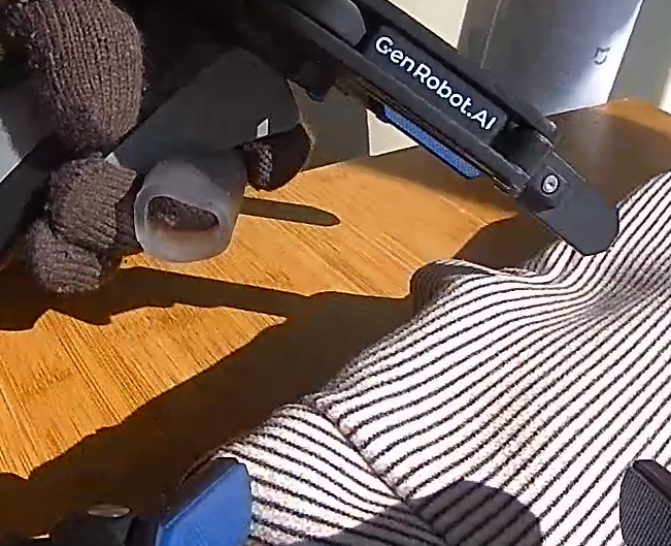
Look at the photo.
In camera coordinates, point x=599, y=100 has a depth of fifty-six centimetres.
The range from the camera to point x=132, y=127 is twenty-one centimetres.
Depth-wise, point x=521, y=18 exceeds point x=7, y=359 by twenty-five centimetres.
